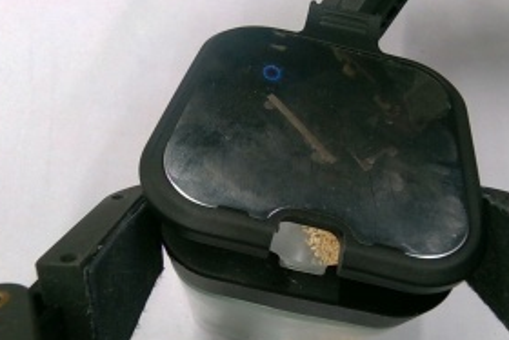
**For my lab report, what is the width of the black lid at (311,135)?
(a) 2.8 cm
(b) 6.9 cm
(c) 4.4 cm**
b

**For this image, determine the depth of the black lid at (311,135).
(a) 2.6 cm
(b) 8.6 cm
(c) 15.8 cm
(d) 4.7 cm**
b

